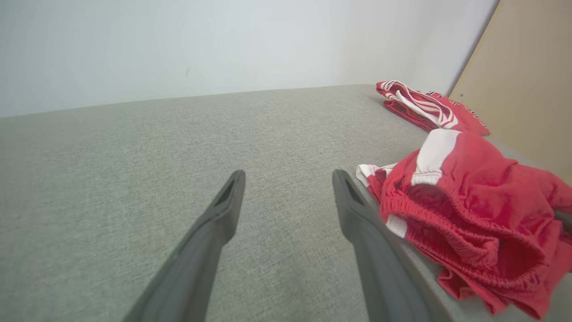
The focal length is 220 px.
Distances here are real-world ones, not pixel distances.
point 443,147 / point 185,267 distance - 23.1 cm
point 273,168 / point 360,306 distance - 13.2 cm
point 71,78 / point 179,31 distance - 21.7 cm
sensor-to-point 71,78 distance - 37.0 cm
depth to point 360,306 - 13.5 cm
